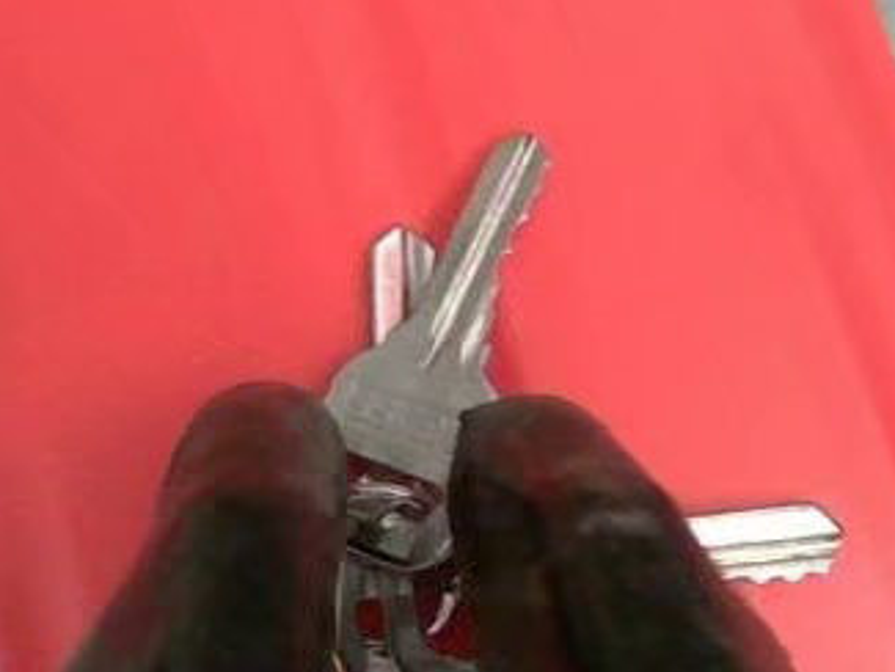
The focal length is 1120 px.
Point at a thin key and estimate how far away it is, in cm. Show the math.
Pixel: (397, 400)
Opposite edges: (373, 461), (541, 145)
Apparent span = sqrt((541 - 373)^2 + (461 - 145)^2) = 358 px
Actual span: about 3.9 cm
Depth = focal length * actual span / apparent span = 1120 * 3.9 / 358 = 12.2 cm
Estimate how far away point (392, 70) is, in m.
0.124
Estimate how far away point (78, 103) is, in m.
0.122
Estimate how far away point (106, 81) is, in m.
0.123
